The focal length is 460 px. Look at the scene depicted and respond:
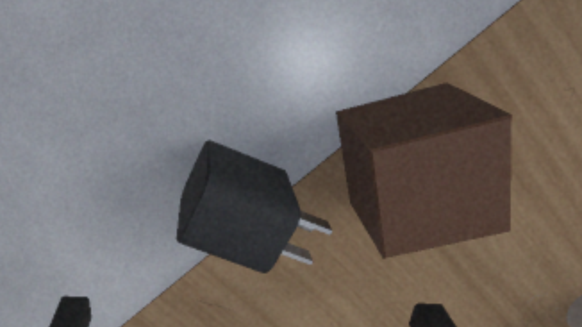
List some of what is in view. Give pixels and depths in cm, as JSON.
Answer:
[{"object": "block", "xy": [427, 168], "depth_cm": 13.4}, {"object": "plug", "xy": [241, 209], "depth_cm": 13.0}]

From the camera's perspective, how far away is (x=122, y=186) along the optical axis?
0.16m

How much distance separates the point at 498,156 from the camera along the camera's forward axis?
0.445 ft

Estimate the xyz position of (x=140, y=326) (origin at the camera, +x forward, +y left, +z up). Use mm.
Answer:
(185, 65, -71)

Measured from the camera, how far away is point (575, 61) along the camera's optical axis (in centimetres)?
17.0

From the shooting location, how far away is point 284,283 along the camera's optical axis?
18.8 cm

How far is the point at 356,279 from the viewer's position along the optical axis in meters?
0.19

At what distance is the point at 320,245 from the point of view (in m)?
0.18

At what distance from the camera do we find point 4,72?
13.7cm

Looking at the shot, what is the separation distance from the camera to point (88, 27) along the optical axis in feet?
0.45
